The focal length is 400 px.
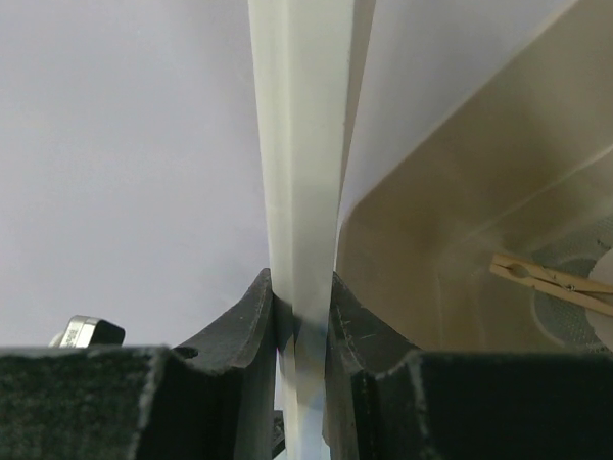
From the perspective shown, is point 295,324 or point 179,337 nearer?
point 295,324

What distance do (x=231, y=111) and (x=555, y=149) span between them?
10.63 inches

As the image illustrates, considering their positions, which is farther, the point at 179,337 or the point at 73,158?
the point at 179,337

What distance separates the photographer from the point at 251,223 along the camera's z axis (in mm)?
449

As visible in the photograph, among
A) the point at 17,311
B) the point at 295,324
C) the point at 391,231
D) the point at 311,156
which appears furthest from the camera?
the point at 17,311

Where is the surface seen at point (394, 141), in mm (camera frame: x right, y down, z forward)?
(87, -87, 393)

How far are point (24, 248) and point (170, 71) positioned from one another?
294mm

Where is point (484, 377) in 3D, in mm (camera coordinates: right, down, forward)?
(15, 12, 33)

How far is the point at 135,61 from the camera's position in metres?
0.350

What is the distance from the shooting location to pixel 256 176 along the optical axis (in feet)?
1.361

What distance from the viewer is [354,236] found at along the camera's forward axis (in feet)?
1.167

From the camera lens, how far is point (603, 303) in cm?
23.9

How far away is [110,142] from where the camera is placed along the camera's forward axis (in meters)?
0.393

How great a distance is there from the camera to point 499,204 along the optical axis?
0.327 metres

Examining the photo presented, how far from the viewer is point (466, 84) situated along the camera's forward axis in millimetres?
361

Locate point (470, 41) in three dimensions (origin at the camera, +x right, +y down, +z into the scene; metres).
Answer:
(0.140, -0.160, 0.340)

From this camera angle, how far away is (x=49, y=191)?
425 millimetres

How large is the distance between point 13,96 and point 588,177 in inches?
19.27

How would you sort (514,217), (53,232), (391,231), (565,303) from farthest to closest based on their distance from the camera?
(53,232) > (391,231) > (514,217) > (565,303)

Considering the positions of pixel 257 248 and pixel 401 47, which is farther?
pixel 257 248

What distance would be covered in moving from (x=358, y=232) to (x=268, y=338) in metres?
0.279

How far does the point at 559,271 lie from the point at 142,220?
1.312 ft

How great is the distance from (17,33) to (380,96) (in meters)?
0.317
